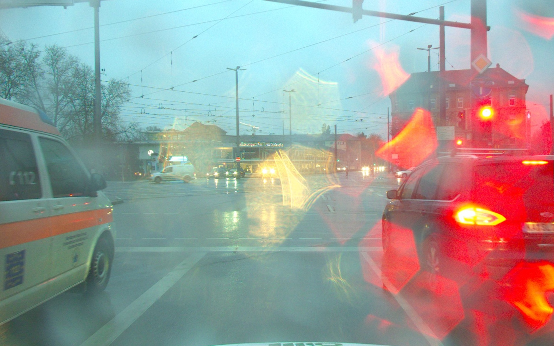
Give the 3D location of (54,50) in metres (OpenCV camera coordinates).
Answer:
(-5.92, -2.99, 12.16)

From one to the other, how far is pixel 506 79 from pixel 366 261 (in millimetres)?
7794

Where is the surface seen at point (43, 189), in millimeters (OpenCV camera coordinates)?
(-2231, 177, 4371)

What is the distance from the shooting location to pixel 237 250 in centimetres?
887

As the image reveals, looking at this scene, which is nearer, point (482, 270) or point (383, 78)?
point (482, 270)

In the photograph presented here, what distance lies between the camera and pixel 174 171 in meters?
48.6

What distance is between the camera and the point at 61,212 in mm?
4539

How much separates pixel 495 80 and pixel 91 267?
11614mm

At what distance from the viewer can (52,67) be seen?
12.4 metres

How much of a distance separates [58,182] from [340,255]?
529 centimetres

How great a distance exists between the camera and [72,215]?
15.6ft

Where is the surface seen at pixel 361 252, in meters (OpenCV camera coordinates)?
(1.53, 1.51, 8.95)

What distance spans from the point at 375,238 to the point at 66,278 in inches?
287

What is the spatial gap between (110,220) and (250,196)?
54717 mm

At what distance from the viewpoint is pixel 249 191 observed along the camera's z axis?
60669mm

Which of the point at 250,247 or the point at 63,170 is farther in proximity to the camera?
the point at 250,247

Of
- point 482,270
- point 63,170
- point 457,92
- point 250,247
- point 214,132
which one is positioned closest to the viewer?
point 63,170

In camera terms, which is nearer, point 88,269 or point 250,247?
point 88,269

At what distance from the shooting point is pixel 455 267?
5.06 meters

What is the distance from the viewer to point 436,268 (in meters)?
5.10

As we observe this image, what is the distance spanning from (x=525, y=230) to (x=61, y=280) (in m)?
4.77

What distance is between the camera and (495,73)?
12810 mm

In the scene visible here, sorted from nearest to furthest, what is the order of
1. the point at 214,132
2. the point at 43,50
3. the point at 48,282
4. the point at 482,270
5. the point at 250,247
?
the point at 48,282
the point at 482,270
the point at 250,247
the point at 43,50
the point at 214,132
